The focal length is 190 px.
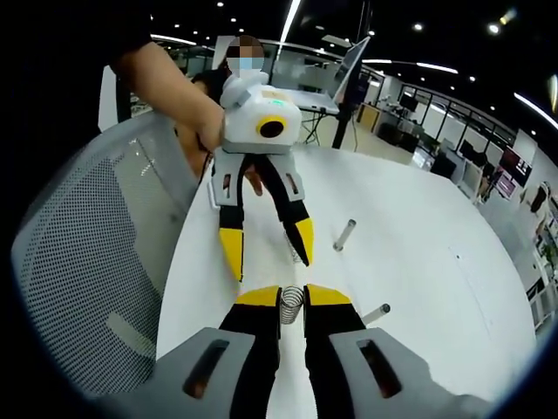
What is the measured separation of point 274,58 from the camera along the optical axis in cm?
415.1

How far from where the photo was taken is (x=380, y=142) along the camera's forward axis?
4054 millimetres

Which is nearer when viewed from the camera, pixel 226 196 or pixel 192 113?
pixel 226 196

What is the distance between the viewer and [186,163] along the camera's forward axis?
0.31 meters

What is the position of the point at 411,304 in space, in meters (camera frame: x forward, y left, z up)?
(0.206, -0.193, -0.151)

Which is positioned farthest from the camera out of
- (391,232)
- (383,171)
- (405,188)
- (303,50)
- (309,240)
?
(303,50)

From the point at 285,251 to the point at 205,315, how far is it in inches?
5.50

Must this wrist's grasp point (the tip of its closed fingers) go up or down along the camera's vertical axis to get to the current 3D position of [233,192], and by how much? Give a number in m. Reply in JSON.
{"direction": "up", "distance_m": 0.075}

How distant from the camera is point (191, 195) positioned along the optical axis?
317 millimetres

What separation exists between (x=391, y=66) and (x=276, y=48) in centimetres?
369.7

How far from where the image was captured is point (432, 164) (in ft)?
11.62

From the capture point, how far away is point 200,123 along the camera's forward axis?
0.20 m

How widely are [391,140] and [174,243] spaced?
17.429ft

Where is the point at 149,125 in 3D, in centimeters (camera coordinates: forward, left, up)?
(21.0, 21.5, 12.7)

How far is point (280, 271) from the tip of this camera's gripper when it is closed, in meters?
0.11

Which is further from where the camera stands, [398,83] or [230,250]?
[398,83]

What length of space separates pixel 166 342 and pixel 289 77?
577.0cm

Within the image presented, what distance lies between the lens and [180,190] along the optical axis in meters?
0.29

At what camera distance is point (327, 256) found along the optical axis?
26.1 centimetres

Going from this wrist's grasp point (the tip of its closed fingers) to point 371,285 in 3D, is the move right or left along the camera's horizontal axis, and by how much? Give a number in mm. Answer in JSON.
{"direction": "right", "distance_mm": 120}

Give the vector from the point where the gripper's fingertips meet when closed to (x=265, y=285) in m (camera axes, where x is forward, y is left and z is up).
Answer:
(0.084, 0.030, -0.035)

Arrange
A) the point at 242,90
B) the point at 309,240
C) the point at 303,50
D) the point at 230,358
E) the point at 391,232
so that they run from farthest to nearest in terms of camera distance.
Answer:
1. the point at 303,50
2. the point at 391,232
3. the point at 309,240
4. the point at 242,90
5. the point at 230,358

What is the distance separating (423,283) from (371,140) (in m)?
4.54

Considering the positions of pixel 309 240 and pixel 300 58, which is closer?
pixel 309 240

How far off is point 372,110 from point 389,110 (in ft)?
2.12

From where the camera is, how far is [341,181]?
17.66 inches

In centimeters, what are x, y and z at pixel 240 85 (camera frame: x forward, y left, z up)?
(13.7, 4.2, 10.9)
